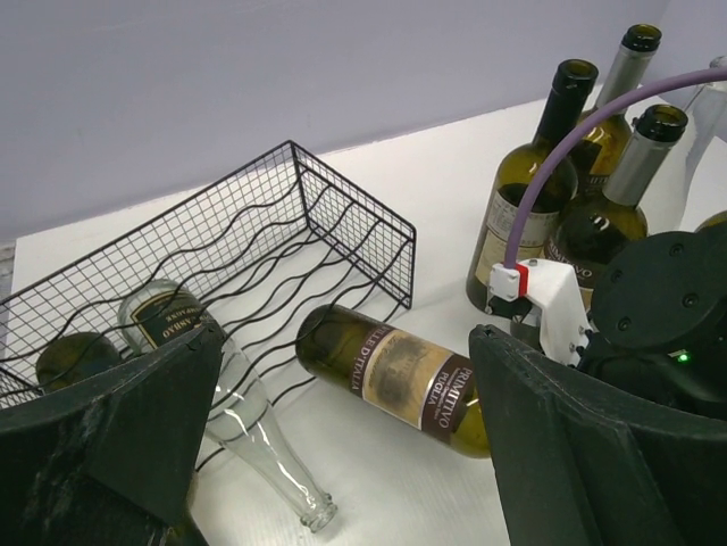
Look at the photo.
From where the picture was taken, the point at 492,431 is about 12.7 cm away.
From where the picture was taken, the green bottle at 66,360 is about 42.9 cm away.
From where the picture was taken, the point at 473,223 is about 63.4 cm away.
